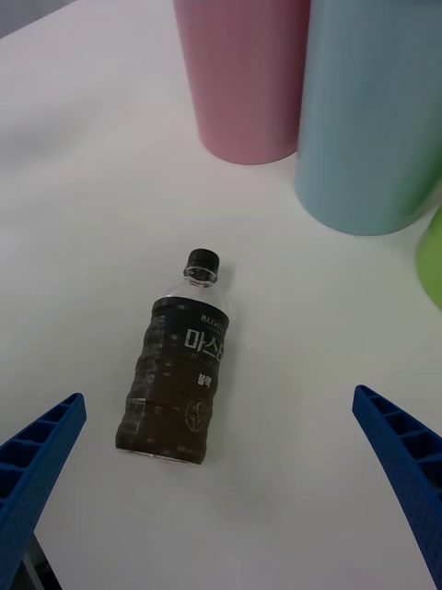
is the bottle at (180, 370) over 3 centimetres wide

yes

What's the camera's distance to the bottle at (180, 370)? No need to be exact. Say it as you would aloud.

twenty-seven centimetres

